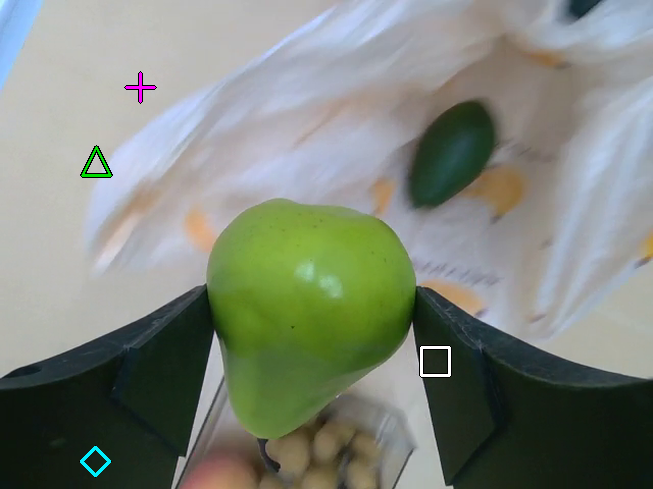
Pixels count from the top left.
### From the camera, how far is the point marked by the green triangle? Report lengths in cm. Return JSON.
{"answer_cm": 37}

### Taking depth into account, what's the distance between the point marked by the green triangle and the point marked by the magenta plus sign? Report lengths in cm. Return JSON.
{"answer_cm": 8}

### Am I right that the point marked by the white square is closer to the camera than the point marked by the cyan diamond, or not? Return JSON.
{"answer": false}

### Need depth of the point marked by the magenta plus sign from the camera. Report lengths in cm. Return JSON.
{"answer_cm": 37}

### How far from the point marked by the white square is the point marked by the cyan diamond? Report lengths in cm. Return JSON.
{"answer_cm": 9}

